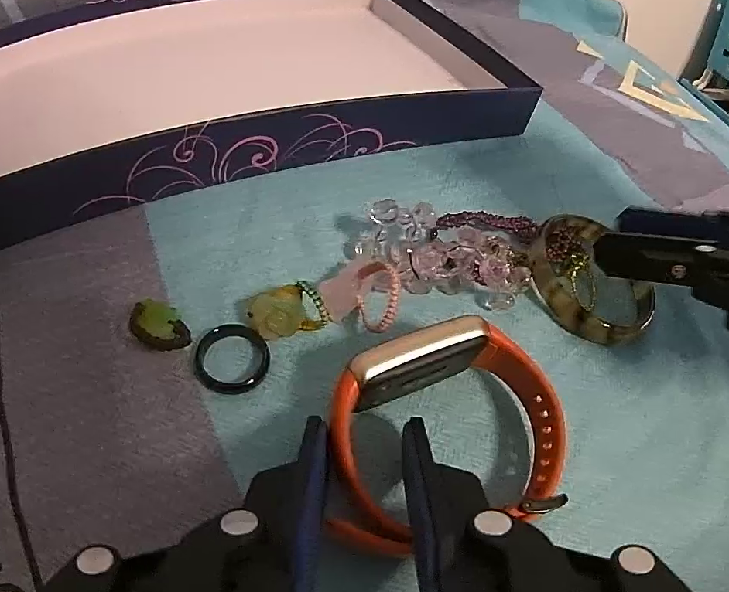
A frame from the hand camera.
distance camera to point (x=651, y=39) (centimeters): 60.3
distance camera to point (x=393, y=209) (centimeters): 18.6
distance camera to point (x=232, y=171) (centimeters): 17.9
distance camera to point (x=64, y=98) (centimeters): 20.2
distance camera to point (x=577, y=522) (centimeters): 12.2
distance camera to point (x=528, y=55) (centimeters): 32.9
